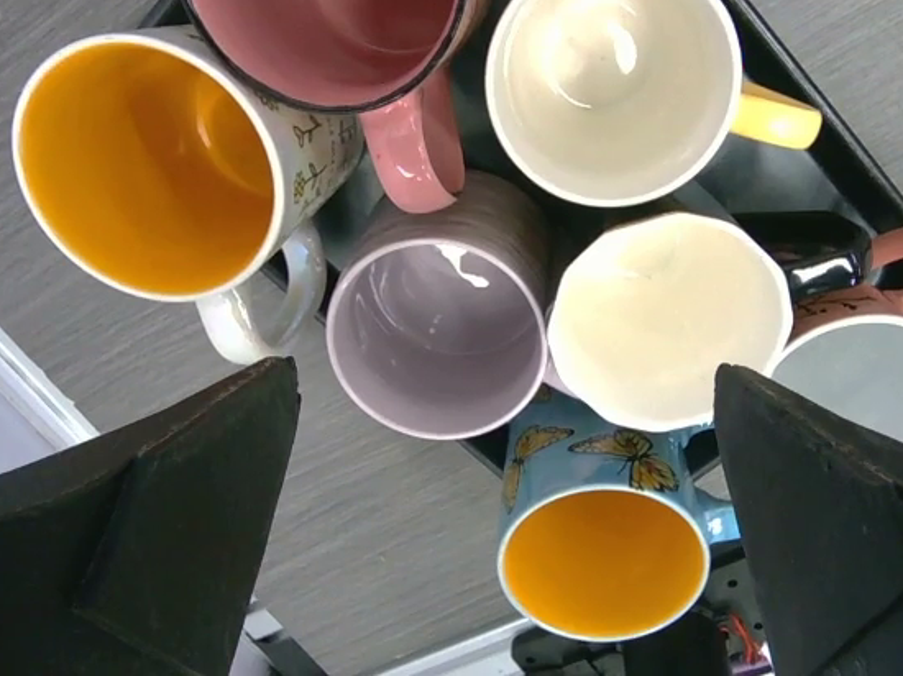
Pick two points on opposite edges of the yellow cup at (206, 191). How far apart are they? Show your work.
Real size ≈ 12.2 cm
Edge pixels: (23, 90), (321, 255)
Apparent size = √((321 − 23)² + (255 − 90)²) = 341 px
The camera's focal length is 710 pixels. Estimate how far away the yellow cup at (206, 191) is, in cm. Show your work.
Depth = focal length × real size / apparent size = 710 × 12.2 / 341 = 25.4 cm
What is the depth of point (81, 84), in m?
0.230
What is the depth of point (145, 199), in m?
0.266
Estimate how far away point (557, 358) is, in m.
0.254
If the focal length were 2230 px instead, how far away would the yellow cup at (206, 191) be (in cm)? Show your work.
Depth = focal length × real size / apparent size = 2230 × 12.2 / 341 = 79.8 cm
